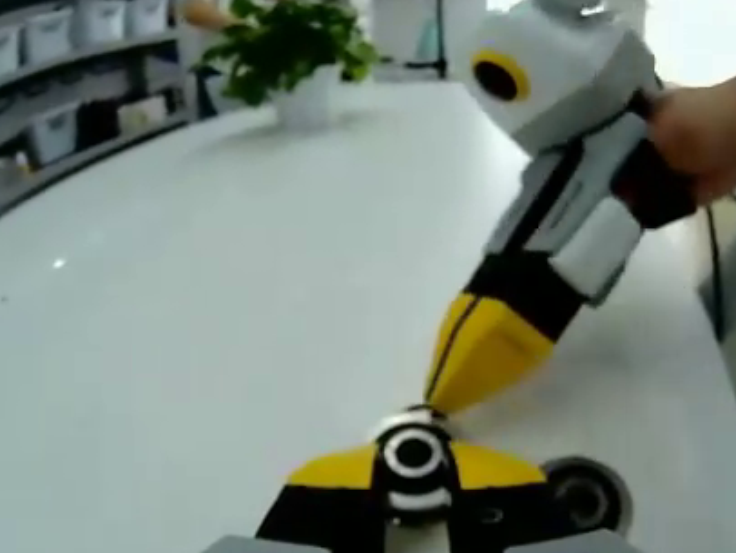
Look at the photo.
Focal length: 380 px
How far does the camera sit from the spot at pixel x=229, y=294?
I'd estimate 249 mm.
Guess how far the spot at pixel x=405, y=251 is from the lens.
279 mm or so.
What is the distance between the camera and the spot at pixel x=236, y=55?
634 mm, roughly.
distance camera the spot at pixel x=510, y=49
It's 125 mm away.
